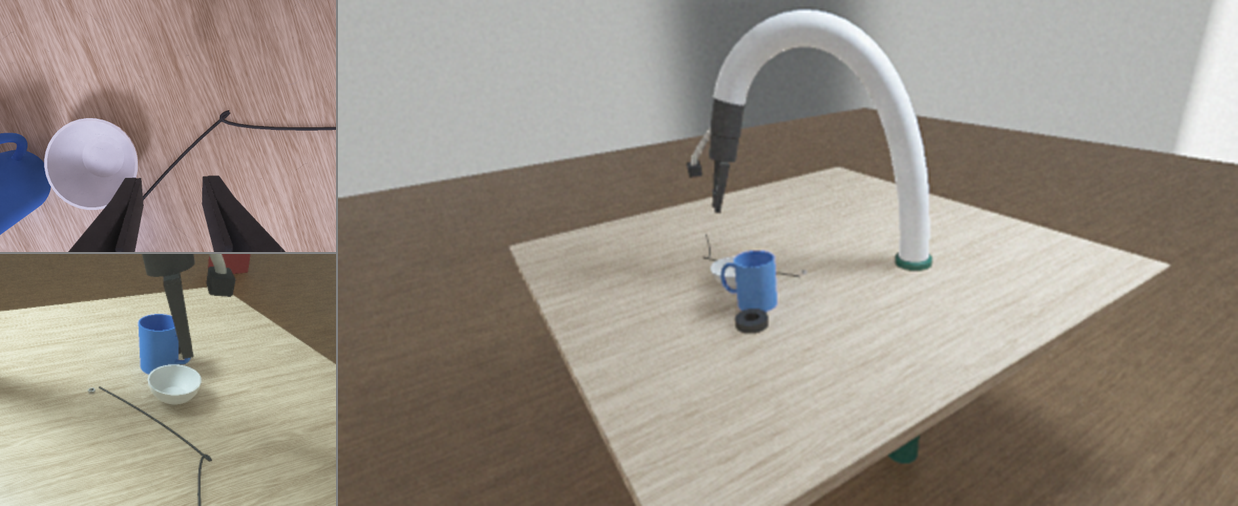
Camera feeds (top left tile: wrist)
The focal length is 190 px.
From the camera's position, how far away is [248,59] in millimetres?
237

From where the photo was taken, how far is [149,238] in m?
0.252

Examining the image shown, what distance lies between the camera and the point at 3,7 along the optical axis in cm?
23.1

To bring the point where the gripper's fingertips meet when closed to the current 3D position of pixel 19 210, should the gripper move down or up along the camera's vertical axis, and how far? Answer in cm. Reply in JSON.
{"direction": "down", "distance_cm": 5.8}

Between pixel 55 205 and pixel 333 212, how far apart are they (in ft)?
1.225

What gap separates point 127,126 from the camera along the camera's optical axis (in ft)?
0.792

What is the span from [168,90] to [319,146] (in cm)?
21.2

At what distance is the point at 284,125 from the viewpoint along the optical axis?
0.795ft

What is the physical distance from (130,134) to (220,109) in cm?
12.2

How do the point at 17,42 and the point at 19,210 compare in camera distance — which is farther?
the point at 17,42

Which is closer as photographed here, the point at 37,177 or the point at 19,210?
the point at 19,210

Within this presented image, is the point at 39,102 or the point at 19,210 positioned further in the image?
the point at 39,102

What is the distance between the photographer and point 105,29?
0.766 feet

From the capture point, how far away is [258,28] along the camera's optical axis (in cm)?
23.4

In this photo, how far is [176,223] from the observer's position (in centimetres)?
25.0

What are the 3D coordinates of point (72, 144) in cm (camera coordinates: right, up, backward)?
(-11.7, -2.3, -22.7)

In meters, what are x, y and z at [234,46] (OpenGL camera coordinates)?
(0.084, 0.101, -0.235)

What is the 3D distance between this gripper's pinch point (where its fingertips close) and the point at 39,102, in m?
0.233

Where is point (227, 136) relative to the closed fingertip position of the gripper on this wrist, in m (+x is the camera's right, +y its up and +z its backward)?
(0.077, 0.018, -0.152)

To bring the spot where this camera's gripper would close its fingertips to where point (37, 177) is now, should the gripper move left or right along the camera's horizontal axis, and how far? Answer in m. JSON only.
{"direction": "left", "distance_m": 0.159}

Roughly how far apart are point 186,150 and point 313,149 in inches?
6.64

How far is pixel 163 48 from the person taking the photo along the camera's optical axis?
0.235 meters

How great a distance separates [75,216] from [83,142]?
103 millimetres

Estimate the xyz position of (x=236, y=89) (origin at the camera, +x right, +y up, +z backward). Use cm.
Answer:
(8.8, 4.7, -23.9)
